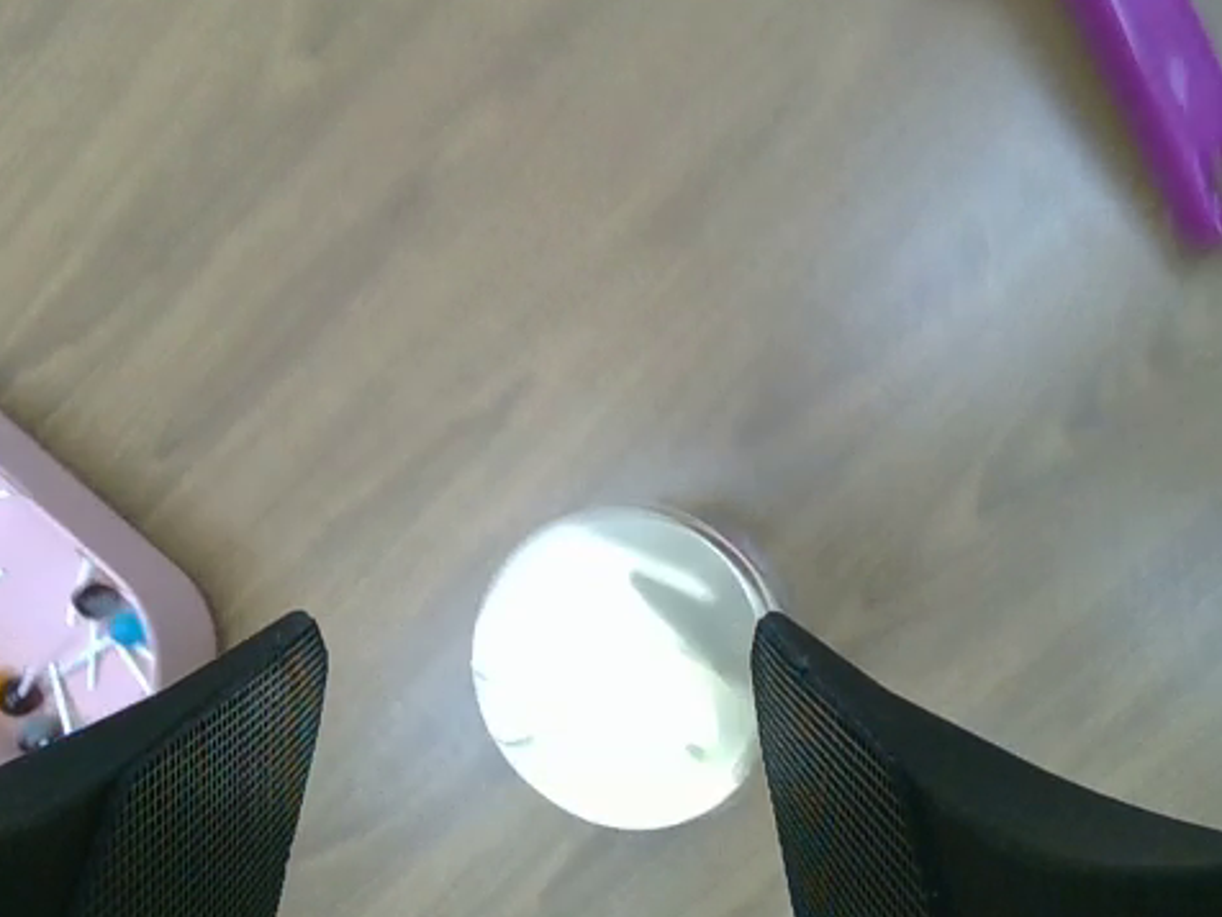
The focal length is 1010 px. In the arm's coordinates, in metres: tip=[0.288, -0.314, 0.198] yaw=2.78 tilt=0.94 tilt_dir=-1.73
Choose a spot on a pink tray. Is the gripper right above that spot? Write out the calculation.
Pink tray: at (183, 643)
Where the gripper would land: (665, 595)
Error right in the image ≈ -0.175 m
Error up in the image ≈ -0.020 m
Image right, in the arm's axes = (cos(yaw), sin(yaw)) = (cos(2.78), sin(2.78)) = (-0.935, 0.354)
Image up, in the arm's axes = (-sin(yaw), cos(yaw)) = (-0.354, -0.935)
Move = error right × image right + error up × image up = -0.175 × (-0.935, 0.354) + (-0.020) × (-0.354, -0.935) = (0.171, -0.043) m
New position = tip + move = (0.288, -0.314) + (0.171, -0.043) = (0.459, -0.357) m
Length of the move = √(0.171² + (-0.043)²) = 0.176 m
Lined up (within 0.02 m)? 0.176 ≥ 0.02, so no
